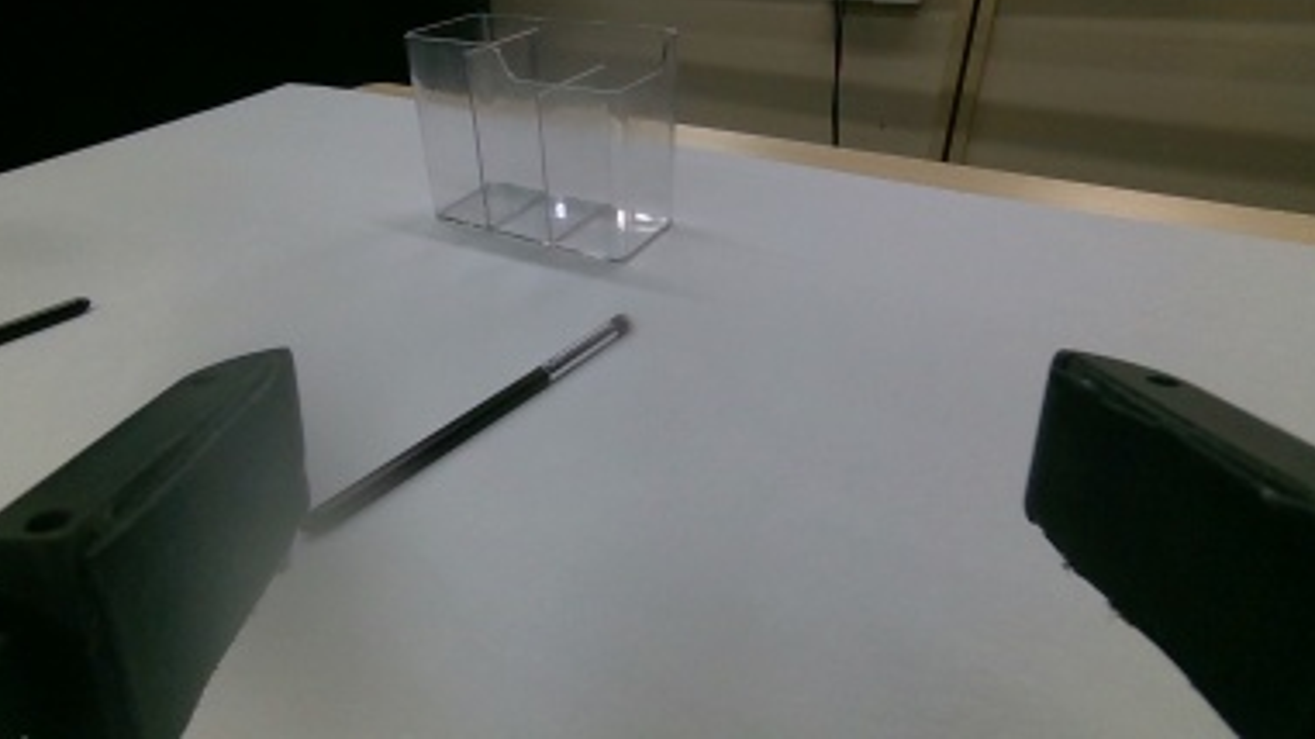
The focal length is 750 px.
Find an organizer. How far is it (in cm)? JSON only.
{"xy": [543, 91], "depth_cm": 34.0}
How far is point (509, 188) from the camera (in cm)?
38.1
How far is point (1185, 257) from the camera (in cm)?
34.7
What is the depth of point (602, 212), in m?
0.356
